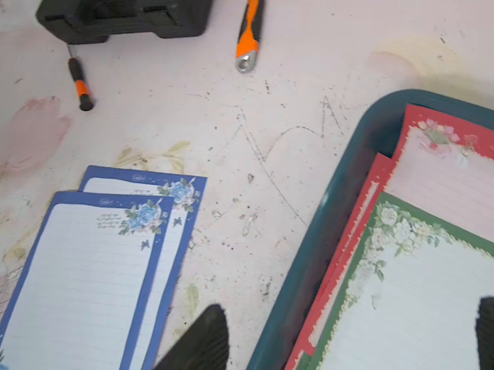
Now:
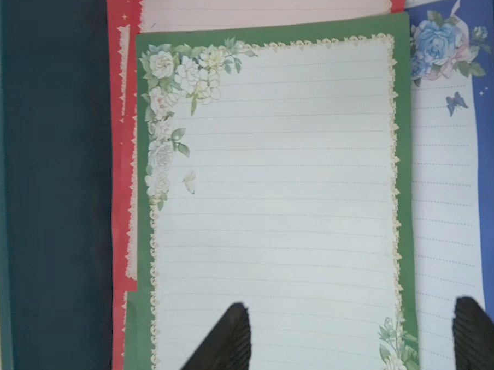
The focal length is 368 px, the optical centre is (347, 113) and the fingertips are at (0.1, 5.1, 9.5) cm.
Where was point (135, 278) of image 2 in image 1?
[313, 345]
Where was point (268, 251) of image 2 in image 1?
out of view
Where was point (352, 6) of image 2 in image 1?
out of view
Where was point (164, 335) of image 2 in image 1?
out of view
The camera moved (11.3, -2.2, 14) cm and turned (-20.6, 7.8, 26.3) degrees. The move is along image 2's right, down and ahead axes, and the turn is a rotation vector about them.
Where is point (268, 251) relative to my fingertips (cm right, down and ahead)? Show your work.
In image 1: out of view, so can't triangulate
Estimated depth: about 21.7 cm
Right of the camera: about -4.7 cm
Down from the camera: about 7.6 cm
From the fingertips = (right, down, depth) - fingertips = (-4.7, 7.6, 21.7) - (0.1, 5.1, 9.5) = (-4.8, 2.5, 12.2) cm
If I closed now, would that point be between the fingertips? no
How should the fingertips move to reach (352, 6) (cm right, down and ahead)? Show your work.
In image 1: out of view, so can't triangulate
Estimated depth: about 20.5 cm
Right of the camera: about 0.3 cm
Down from the camera: about -5.6 cm
From the fingertips = (right, down, depth) - fingertips = (0.3, -5.6, 20.5) - (0.1, 5.1, 9.5) = (0.2, -10.7, 11.0) cm
If I closed now, would that point be between the fingertips? no
